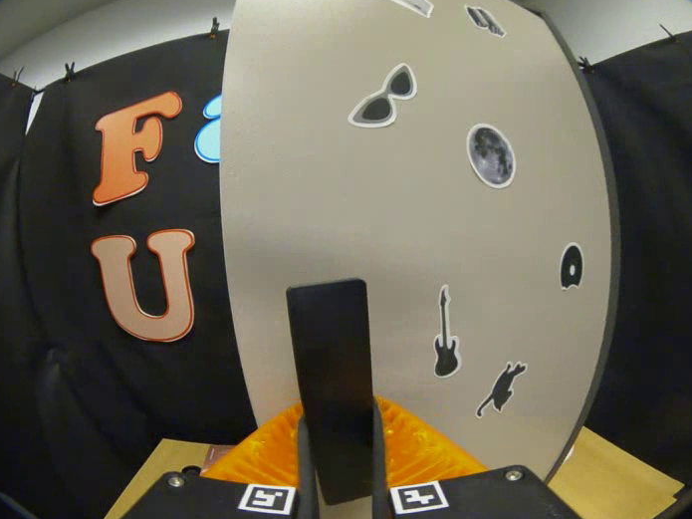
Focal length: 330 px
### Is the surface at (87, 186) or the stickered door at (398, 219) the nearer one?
stickered door at (398, 219)

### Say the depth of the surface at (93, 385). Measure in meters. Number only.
0.64

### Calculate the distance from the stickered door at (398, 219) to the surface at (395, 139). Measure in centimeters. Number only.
5

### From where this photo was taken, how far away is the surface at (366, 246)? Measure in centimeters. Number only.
17

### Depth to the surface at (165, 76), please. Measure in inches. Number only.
25

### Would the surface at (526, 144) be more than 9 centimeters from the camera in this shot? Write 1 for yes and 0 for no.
1

